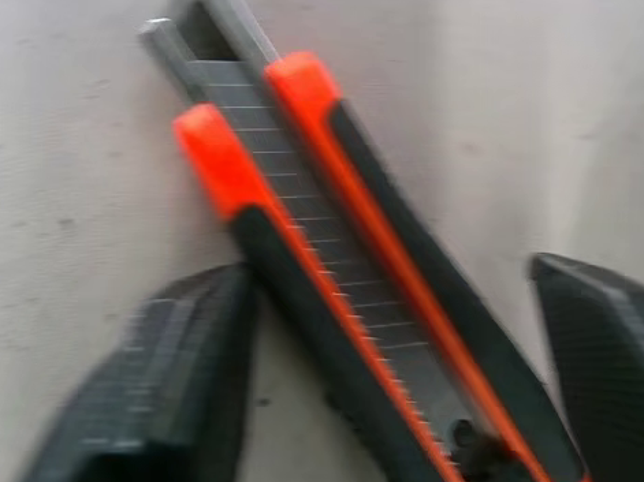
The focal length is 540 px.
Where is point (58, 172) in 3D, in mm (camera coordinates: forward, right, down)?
(87, -42, -11)

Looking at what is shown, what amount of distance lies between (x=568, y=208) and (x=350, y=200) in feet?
0.185

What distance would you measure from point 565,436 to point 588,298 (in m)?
0.026

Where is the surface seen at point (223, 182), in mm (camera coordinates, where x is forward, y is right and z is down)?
(86, -16, -9)

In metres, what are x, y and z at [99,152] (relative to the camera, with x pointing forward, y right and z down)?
(0.088, -0.036, -0.014)

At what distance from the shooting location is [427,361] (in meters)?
0.095

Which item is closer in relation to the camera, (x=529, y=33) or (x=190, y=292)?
(x=190, y=292)

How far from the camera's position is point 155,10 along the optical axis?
9.1 cm

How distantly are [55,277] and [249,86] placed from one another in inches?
1.74

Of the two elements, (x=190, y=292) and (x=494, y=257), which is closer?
(x=190, y=292)

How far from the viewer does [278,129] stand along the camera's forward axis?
9.1 centimetres

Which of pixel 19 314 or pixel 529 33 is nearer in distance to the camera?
pixel 19 314

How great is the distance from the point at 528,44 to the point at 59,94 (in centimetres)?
9.5

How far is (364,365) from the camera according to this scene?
8.4 cm

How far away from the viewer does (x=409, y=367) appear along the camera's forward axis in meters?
0.092

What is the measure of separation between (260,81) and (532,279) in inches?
2.63

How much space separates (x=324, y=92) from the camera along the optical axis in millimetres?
92

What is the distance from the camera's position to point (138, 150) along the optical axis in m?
0.089

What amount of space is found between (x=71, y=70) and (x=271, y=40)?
34 mm

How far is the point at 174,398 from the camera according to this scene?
0.062 m

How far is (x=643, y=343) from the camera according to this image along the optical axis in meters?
0.066
